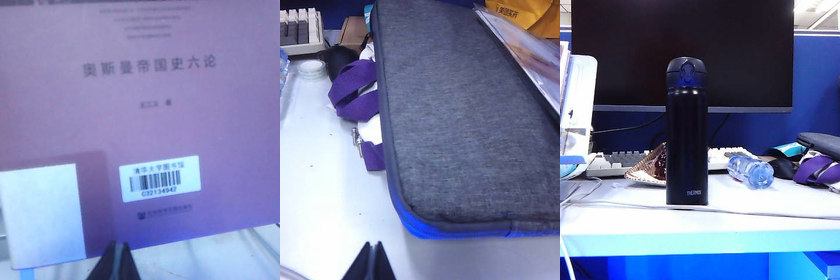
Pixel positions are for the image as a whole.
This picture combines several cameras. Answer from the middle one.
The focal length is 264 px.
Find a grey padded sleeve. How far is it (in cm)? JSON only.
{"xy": [470, 111], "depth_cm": 25.3}
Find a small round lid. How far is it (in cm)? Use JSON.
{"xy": [313, 69], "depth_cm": 44.2}
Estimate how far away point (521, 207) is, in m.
0.177
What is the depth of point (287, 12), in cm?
59.5
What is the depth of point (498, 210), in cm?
17.5
